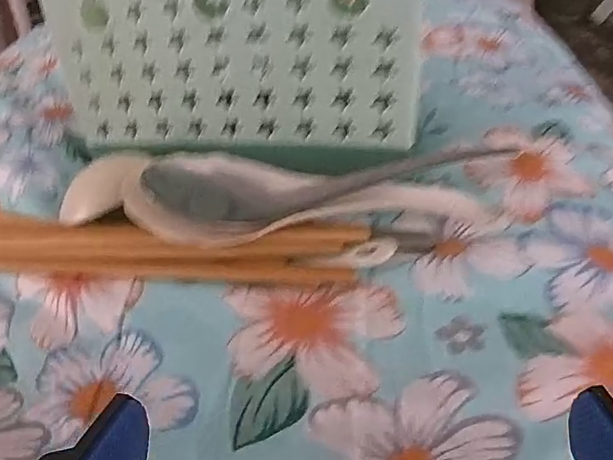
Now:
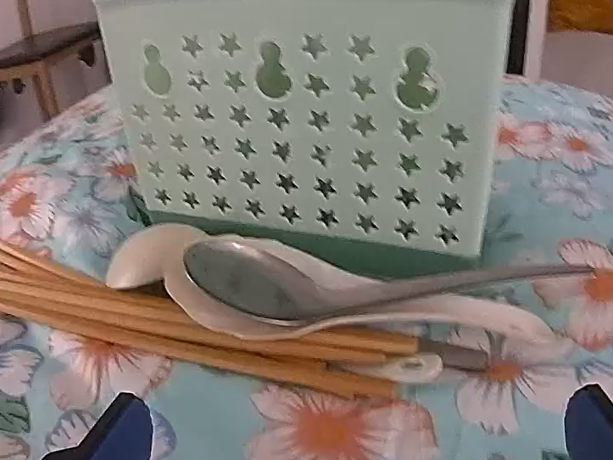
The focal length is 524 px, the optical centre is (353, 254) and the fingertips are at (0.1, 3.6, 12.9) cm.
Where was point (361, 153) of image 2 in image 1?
[297, 64]
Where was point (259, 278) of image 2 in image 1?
[213, 190]
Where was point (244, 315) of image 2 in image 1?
[204, 226]
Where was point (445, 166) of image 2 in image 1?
[377, 68]
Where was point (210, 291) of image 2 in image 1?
[169, 208]
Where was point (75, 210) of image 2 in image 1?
[16, 159]
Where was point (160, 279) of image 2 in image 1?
[119, 205]
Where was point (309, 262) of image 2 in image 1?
[258, 169]
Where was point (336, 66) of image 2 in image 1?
out of view
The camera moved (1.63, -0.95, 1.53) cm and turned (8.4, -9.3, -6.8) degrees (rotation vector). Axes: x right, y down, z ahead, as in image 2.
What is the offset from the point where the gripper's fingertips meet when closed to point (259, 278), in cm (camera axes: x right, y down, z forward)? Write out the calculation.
In image 1: (213, 190)
Lens distortion: too large to triangulate
Estimated depth ≈ 21.3 cm
Right of the camera = (x − centre x) × depth ÷ focal length = (259 − 353) × 21.3 ÷ 524 = -3.8 cm
Down from the camera = (y − centre y) × depth ÷ focal length = (278 − 254) × 21.3 ÷ 524 = 1.0 cm
From the fingertips = (right, down, depth) − fingertips = (-3.8, 1.0, 21.3) − (0.1, 3.6, 12.9) = (-3.9, -2.6, 8.4) cm
Would closing now pinch that exact spot? no
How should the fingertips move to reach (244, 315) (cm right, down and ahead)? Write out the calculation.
In image 1: (204, 226)
Lens distortion: small
Corrected for the turn = (204, 226) rotated by (-8.4, 9.3, 6.8) degrees = (292, 291)
Parallax in x = 292 − 244 = 48 px
Pixels from centre = 292 − 353 = -61 px
Depth = (focal length × move right − pixels from centre × move ahead) ÷ parallax = (524 × 1.63 − (-61) × 1.53) ÷ 48 = (854.12 − (-93.33)) ÷ 48 = 947.45 ÷ 48 = 19.7 cm
Right of the camera = (x − centre x) × depth ÷ focal length = (244 − 353) × 19.7 ÷ 524 = -4.1 cm
Down from the camera = (y − centre y) × depth ÷ focal length = (315 − 254) × 19.7 ÷ 524 = 2.3 cm
From the fingertips = (right, down, depth) − fingertips = (-4.1, 2.3, 19.7) − (0.1, 3.6, 12.9) = (-4.2, -1.3, 6.8) cm
Would closing now pinch that exact spot? no
